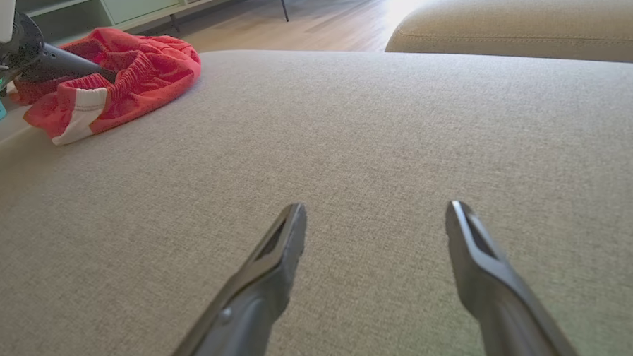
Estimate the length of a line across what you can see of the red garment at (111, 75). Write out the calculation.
True size ≈ 15.5 cm
Edge pixels: (25, 119), (181, 41)
Size in the image = √((181 − 25)² + (119 − 41)²) = 174 px
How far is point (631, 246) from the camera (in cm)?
13.9
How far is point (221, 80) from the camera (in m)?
0.361
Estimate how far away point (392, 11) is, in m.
2.035
